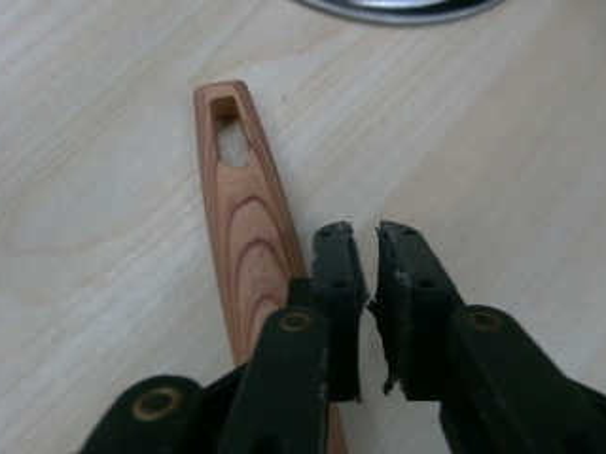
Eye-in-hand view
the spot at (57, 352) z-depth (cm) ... 11.7
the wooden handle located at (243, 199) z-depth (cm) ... 11.2
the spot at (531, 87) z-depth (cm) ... 14.1
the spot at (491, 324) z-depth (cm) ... 6.6
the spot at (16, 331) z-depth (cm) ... 11.8
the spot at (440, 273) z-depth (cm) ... 7.8
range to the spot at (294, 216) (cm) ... 12.8
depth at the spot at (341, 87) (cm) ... 13.7
